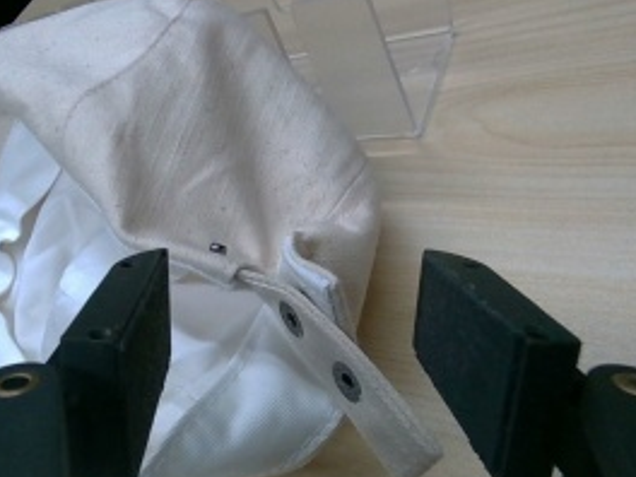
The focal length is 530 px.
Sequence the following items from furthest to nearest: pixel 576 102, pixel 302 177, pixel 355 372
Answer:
pixel 576 102 > pixel 302 177 > pixel 355 372

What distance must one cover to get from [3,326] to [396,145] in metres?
0.184

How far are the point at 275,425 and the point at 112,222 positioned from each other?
64mm

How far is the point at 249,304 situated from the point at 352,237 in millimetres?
35

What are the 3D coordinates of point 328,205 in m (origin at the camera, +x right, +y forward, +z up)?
(0.003, 0.154, 0.009)

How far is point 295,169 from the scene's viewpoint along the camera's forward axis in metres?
0.159

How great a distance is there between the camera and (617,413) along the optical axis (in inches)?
2.58

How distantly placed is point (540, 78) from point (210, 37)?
122 mm

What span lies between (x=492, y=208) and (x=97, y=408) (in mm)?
147

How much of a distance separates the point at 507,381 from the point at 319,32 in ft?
0.470

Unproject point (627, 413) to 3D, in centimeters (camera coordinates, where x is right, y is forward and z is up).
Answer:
(3.6, 6.6, -2.1)

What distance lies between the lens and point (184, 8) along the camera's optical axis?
172 mm

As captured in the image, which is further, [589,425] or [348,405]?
[348,405]

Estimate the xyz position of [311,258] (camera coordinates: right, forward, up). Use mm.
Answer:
(-2, 137, -5)

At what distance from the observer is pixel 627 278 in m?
0.152

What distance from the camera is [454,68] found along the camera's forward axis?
0.228 m

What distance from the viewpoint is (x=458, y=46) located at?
23.3cm

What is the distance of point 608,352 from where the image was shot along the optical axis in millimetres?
143

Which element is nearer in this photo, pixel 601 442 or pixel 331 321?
pixel 601 442

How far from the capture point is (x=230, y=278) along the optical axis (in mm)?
118

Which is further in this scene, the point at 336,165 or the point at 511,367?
the point at 336,165

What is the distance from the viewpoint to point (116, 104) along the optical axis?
14.2cm

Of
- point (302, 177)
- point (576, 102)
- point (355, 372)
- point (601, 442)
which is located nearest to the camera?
point (601, 442)
